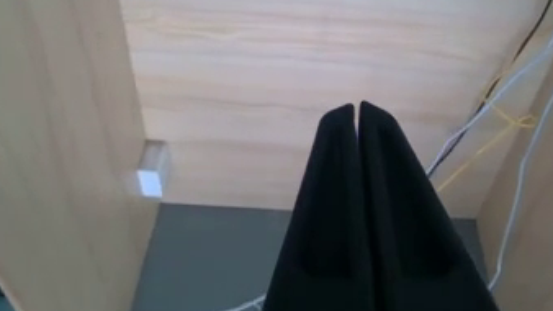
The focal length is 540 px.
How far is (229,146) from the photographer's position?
1.079 meters

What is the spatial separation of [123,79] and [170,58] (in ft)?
0.285

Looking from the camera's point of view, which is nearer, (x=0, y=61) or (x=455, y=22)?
(x=0, y=61)

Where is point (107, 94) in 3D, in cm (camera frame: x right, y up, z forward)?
(-25.7, 9.2, 84.2)

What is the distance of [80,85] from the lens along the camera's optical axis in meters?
0.740

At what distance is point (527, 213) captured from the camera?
0.947 metres

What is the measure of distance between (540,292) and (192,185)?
0.705 m

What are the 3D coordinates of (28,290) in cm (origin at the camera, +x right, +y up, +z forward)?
(-28.4, -15.5, 64.6)

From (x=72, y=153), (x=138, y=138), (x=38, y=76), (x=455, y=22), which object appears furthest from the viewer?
(x=138, y=138)

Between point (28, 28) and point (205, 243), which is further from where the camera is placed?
point (205, 243)

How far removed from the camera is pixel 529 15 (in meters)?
0.828

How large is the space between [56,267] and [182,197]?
0.492 meters

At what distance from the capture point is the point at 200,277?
1.090 metres

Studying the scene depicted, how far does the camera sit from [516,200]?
99.1 cm

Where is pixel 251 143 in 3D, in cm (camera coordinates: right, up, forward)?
(-5.1, 2.2, 107.2)

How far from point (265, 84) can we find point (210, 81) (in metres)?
0.098

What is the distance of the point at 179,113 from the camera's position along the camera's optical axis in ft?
3.363

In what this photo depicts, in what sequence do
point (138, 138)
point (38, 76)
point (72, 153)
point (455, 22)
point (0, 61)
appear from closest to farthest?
point (0, 61)
point (38, 76)
point (72, 153)
point (455, 22)
point (138, 138)

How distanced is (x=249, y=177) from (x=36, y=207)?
0.542 meters

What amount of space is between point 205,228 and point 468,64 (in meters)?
0.617

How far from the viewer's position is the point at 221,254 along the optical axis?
3.659 ft

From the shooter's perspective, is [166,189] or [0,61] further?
[166,189]

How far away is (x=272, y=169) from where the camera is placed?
111.9 centimetres
